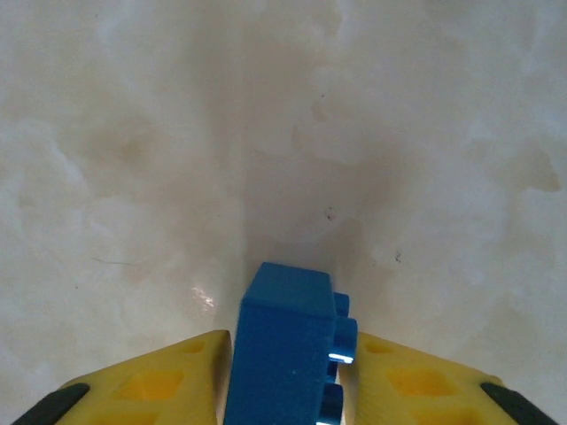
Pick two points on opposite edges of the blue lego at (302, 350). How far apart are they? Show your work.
True size ≈ 2.6 cm
Opposite edges: (234, 341), (353, 358)
Apparent size = √((353 − 234)² + (358 − 341)²) = 120 px
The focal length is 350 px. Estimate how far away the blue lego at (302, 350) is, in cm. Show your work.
Depth = focal length × true size / apparent size = 350 × 2.6 / 120 = 7.6 cm
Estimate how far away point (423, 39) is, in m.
0.088
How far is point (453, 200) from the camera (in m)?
0.091
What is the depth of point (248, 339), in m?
0.071
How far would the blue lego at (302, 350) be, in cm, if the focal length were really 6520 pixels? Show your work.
Depth = focal length × true size / apparent size = 6520 × 2.6 / 120 = 141.3 cm
